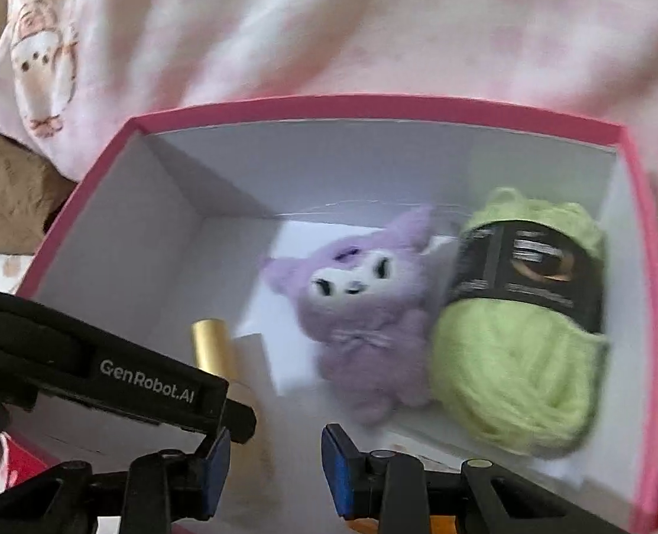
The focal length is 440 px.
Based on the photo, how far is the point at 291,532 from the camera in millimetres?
190

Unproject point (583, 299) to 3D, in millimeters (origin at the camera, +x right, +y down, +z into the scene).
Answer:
(108, 9, 165)

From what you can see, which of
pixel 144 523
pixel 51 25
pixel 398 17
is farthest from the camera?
pixel 51 25

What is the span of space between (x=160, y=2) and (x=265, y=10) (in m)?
0.068

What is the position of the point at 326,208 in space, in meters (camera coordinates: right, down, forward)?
(-0.002, -0.038, 0.288)

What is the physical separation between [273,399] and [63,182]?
26.7 centimetres

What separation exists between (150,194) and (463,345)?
0.221 meters

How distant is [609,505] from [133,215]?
29.6 cm

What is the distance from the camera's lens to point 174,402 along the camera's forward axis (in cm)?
12.4

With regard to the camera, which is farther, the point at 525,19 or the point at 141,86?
the point at 141,86

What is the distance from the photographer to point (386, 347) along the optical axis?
8.32 inches

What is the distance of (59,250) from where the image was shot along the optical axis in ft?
0.708

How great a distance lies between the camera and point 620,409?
13.4 centimetres

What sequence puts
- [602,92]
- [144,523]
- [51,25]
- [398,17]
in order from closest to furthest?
[144,523]
[602,92]
[398,17]
[51,25]

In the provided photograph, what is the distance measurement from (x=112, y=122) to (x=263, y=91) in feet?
0.377

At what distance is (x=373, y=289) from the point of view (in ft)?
0.732

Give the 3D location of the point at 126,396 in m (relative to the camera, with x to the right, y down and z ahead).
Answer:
(-0.056, 0.035, 0.110)

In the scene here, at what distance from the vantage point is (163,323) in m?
0.288

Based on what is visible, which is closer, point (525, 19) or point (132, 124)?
point (525, 19)

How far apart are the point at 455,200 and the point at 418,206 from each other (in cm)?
2.4

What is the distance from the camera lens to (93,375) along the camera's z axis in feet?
0.336

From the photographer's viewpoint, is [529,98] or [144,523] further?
[529,98]

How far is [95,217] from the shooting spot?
0.239 meters
